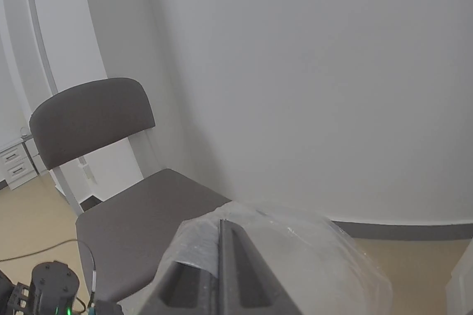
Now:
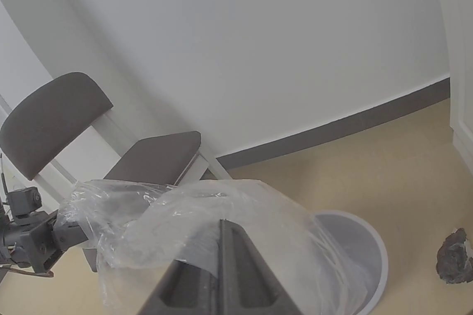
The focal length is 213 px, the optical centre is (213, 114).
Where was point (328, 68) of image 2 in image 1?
[373, 178]
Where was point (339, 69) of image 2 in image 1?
[383, 182]
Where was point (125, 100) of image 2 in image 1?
[167, 120]
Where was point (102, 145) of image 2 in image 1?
[130, 159]
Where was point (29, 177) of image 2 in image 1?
[48, 167]
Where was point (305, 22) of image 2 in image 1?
[374, 129]
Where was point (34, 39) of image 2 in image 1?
[103, 27]
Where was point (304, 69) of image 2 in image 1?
[351, 169]
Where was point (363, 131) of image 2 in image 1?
[375, 240]
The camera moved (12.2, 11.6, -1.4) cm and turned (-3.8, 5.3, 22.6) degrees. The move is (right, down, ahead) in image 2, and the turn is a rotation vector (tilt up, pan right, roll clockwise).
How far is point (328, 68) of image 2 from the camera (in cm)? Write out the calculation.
Same point in image 1: (373, 178)
Lens distortion: too large to triangulate
Depth by eye: about 65.7 cm
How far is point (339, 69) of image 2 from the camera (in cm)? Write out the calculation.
Same point in image 1: (383, 182)
Lens distortion: too large to triangulate
Depth by eye: about 64.6 cm
